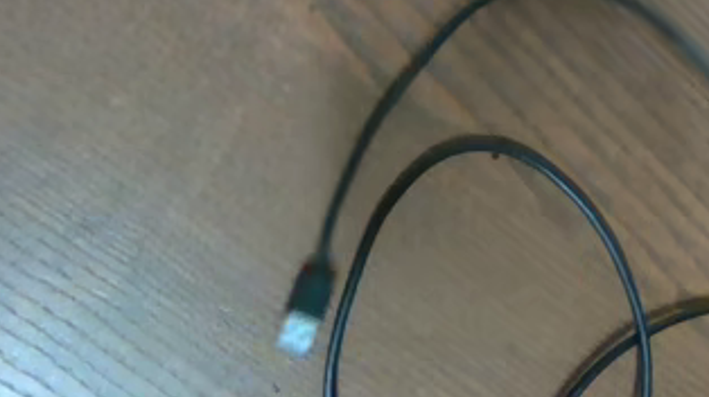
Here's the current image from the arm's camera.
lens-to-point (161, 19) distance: 290 mm
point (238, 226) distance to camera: 293 mm
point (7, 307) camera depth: 279 mm
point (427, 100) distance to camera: 306 mm
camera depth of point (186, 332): 289 mm
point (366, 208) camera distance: 301 mm
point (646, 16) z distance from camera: 325 mm
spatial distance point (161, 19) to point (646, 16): 211 mm
